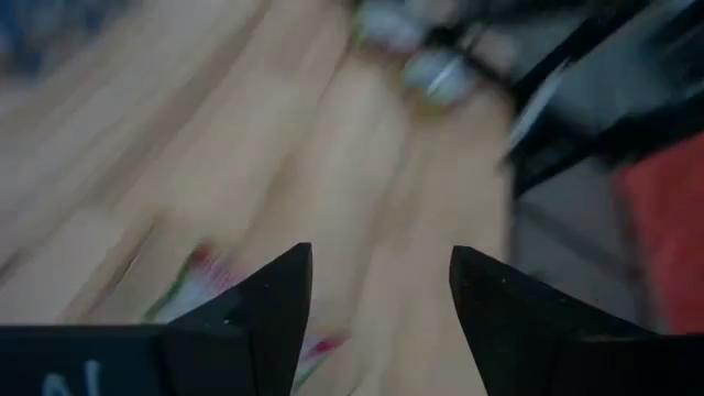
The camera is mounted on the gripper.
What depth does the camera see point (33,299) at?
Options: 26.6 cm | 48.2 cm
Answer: 26.6 cm
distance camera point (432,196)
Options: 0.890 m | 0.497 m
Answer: 0.497 m
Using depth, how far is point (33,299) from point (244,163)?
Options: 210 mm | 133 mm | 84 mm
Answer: 210 mm
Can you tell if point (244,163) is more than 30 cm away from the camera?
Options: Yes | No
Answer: Yes
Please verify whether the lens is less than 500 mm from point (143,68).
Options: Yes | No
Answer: Yes
